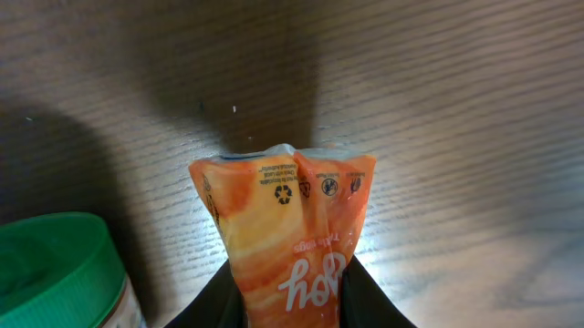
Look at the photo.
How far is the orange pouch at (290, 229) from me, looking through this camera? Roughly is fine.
70 mm
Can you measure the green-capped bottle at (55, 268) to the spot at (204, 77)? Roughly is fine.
80 mm
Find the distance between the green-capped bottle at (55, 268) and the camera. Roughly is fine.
93 mm
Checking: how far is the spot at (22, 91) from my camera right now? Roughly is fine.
107 mm
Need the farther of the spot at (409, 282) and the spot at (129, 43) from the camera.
the spot at (409, 282)
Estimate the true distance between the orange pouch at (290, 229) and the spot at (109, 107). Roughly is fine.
90 mm
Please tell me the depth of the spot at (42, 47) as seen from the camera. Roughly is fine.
103 mm
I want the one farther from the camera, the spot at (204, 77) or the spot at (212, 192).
the spot at (204, 77)
